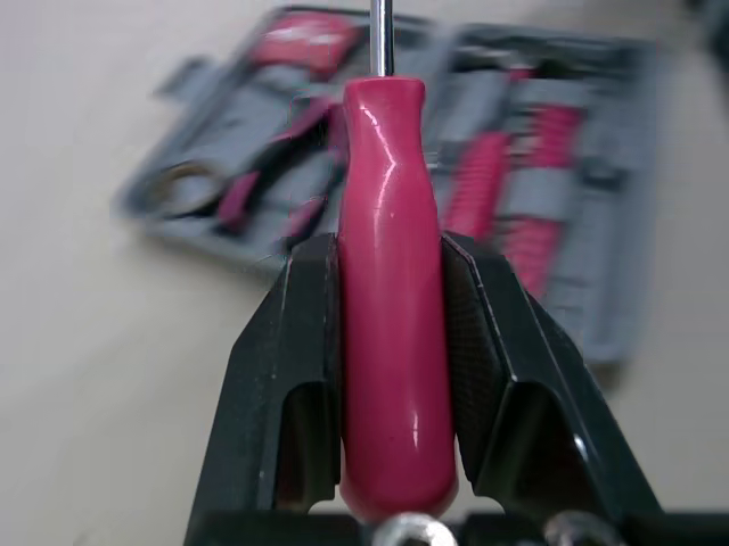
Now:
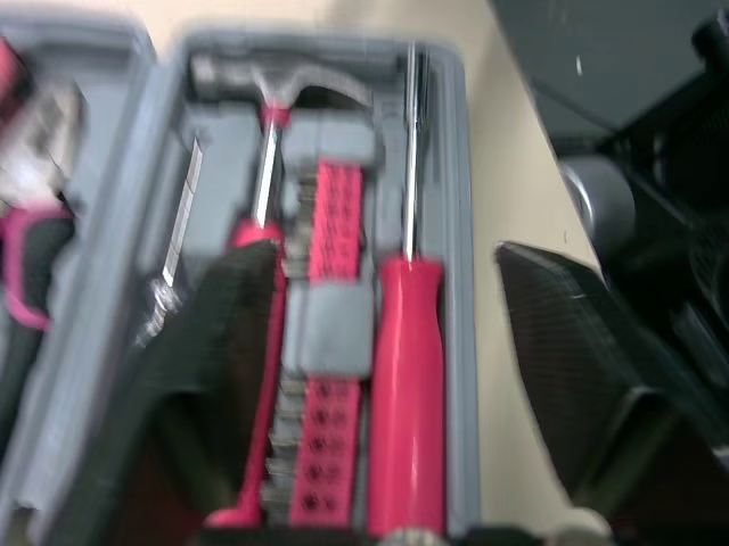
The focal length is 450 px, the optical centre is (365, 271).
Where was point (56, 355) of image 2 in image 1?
hidden
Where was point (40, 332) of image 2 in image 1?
hidden
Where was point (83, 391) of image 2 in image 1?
hidden
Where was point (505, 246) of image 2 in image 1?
on the gripper
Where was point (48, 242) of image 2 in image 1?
hidden
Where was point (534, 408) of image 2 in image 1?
on the gripper
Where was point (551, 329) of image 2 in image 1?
on the gripper
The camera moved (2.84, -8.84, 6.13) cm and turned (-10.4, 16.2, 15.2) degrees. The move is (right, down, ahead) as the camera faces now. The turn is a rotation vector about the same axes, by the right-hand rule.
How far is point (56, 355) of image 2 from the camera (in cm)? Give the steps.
In image 1: hidden, so can't triangulate
Estimated depth ≈ 13.7 cm
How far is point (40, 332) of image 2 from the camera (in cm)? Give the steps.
In image 1: hidden, so can't triangulate
Estimated depth ≈ 14.0 cm
